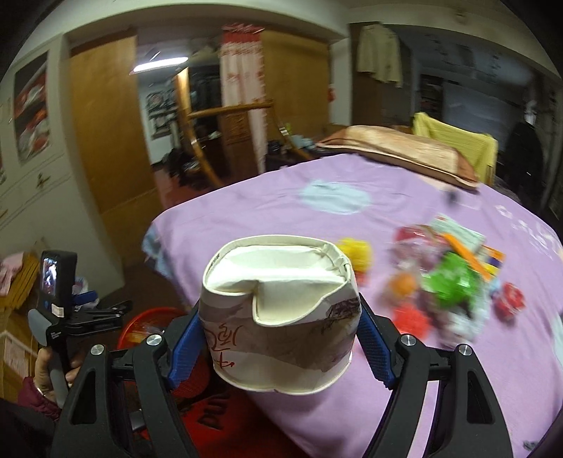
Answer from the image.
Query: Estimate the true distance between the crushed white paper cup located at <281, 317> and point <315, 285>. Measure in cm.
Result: 1.7 cm
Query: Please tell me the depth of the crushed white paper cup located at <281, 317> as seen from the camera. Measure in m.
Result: 0.079 m
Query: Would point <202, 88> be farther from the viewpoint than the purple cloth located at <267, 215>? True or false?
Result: true
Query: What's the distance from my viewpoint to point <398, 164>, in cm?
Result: 62.4 cm
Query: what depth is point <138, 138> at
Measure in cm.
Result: 121.4 cm
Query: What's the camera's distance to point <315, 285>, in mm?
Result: 79 mm
